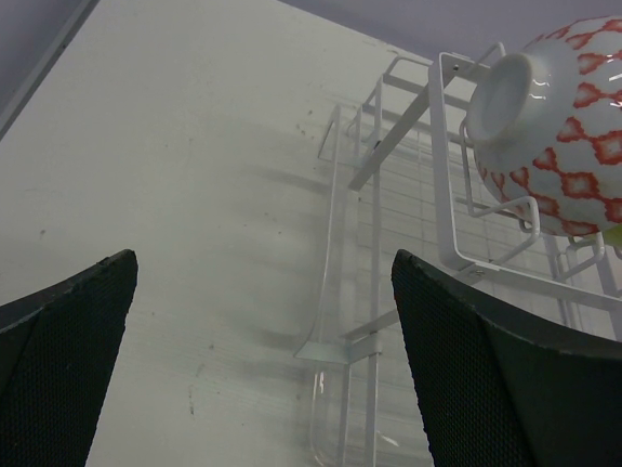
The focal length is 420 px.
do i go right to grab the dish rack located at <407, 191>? Yes.
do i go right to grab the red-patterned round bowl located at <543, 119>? Yes.
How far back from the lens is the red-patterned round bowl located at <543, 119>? 7.8 inches.
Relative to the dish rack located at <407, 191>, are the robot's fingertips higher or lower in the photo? Lower.
